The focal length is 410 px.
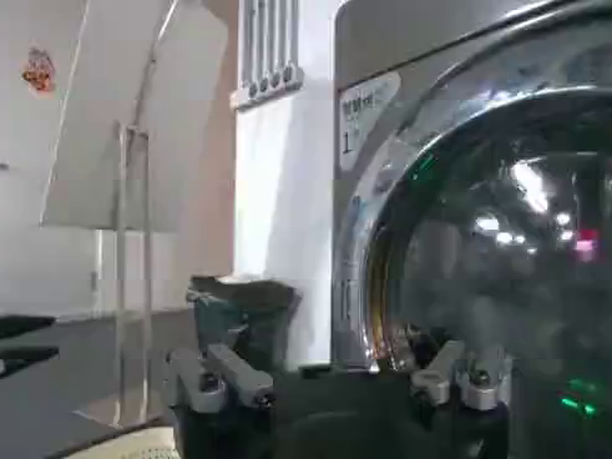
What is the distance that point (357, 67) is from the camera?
64.2 cm

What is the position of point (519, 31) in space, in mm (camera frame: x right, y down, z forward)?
(226, -209, 434)

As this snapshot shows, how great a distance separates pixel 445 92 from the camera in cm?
50.3

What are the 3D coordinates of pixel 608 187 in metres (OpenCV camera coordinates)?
(0.306, -0.042, 0.409)

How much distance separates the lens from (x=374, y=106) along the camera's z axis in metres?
0.611

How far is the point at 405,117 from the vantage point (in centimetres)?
55.6

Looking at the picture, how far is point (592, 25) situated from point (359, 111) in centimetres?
31.1

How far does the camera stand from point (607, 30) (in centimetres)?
38.0

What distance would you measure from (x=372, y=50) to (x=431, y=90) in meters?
0.147

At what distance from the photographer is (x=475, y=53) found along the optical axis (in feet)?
1.564

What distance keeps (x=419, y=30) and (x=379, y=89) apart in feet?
0.303

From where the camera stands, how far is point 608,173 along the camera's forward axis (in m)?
0.409

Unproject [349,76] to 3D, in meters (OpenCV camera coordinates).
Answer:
(0.069, -0.240, 0.655)

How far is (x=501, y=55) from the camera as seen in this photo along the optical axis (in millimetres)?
451

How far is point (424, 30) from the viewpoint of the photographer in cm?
54.2
